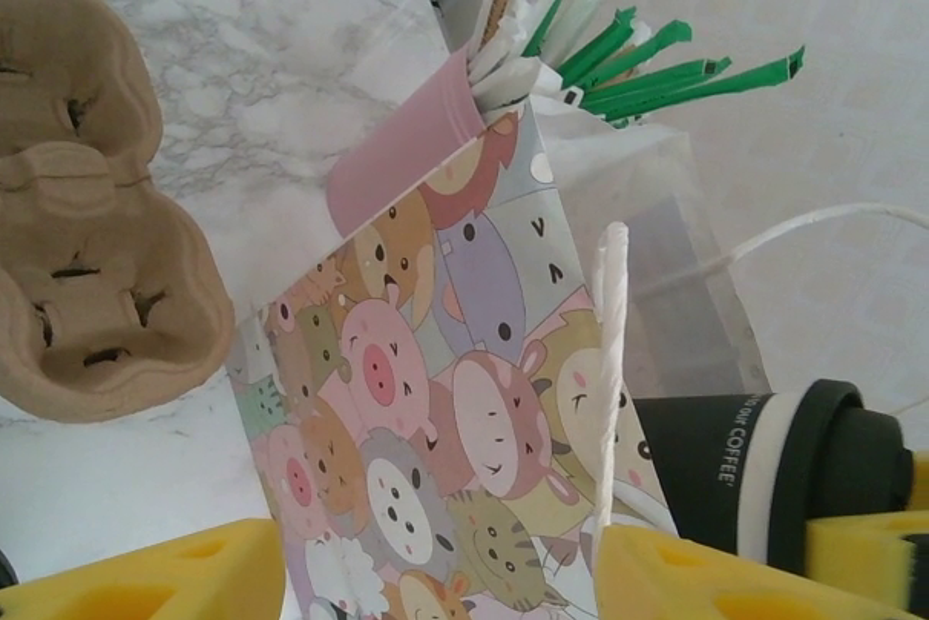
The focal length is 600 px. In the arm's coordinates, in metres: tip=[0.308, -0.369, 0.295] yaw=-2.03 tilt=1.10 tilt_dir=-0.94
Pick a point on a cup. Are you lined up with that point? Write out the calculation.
Cup: at (745, 468)
Spot straight below the gripper: (58, 589)
Gap right in the picture ~ 0.119 m
Gap up in the picture ~ 0.032 m
Picture right, in the arm's axes = (cos(yaw), sin(yaw)) = (cos(-2.03), sin(-2.03)) = (-0.443, -0.896)
Picture up, in the arm's axes = (-sin(yaw), cos(yaw)) = (0.896, -0.443)
Move = gap right * picture right + gap up * picture up = 0.119 * (-0.443, -0.896) + 0.032 * (0.896, -0.443) = (-0.024, -0.121) m
New position = tip + move = (0.308, -0.369) + (-0.024, -0.121) = (0.284, -0.490) m
Length of the move = sqrt((-0.024)**2 + (-0.121)**2) = 0.123 m
Lined up (within 0.02 m)? 0.123 >= 0.02, so no
